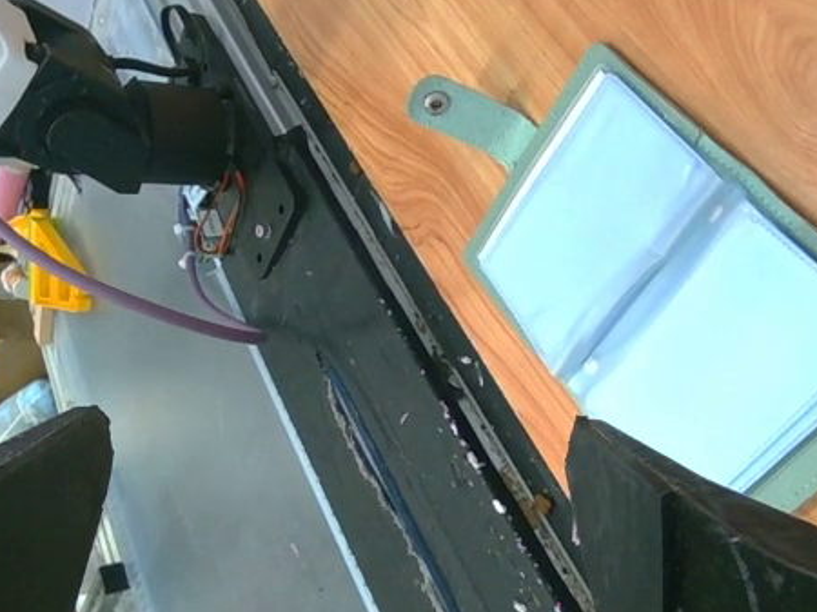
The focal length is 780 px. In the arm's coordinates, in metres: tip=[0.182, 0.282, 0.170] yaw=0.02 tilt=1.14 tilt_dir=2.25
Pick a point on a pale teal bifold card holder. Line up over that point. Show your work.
Pale teal bifold card holder: at (694, 293)
Where the gripper would land: (743, 371)
Gap right in the image ≈ -0.017 m
Gap up in the image ≈ 0.023 m
Image right, in the arm's axes = (cos(yaw), sin(yaw)) = (cos(0.02), sin(0.02)) = (1.000, 0.020)
Image up, in the arm's axes = (-sin(yaw), cos(yaw)) = (-0.020, 1.000)
Move = gap right × image right + gap up × image up = -0.017 × (1.000, 0.020) + 0.023 × (-0.020, 1.000) = (-0.017, 0.023) m
Goal = tip + move = (0.182, 0.282) + (-0.017, 0.023) = (0.165, 0.305) m
Distance to move = √((-0.017)² + 0.023²) = 0.029 m
Lined up already (within 0.02 m)? 0.029 ≥ 0.02, so no
